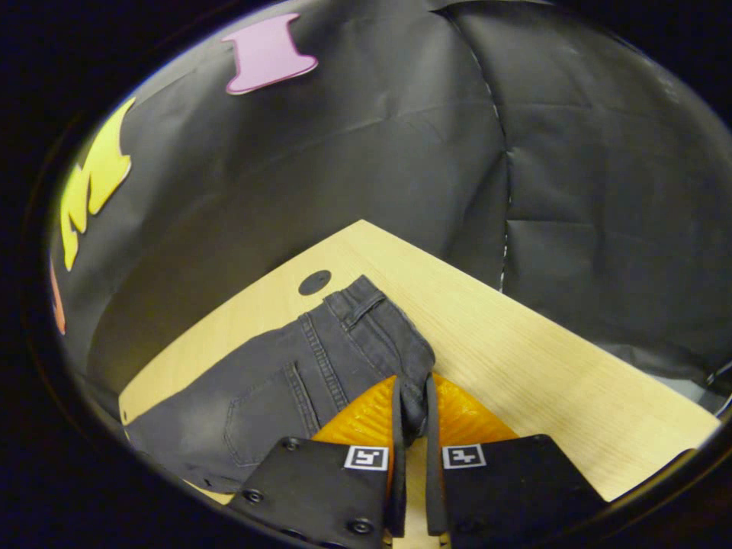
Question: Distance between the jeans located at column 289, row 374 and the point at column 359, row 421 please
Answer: About 5.7 inches.

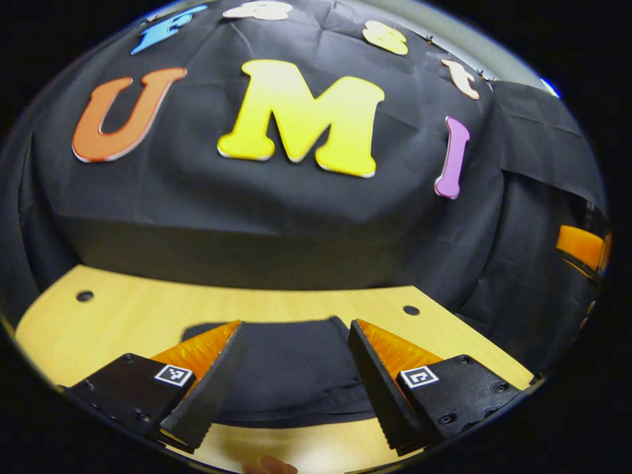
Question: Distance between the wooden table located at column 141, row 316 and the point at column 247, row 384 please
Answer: About 10.7 inches.

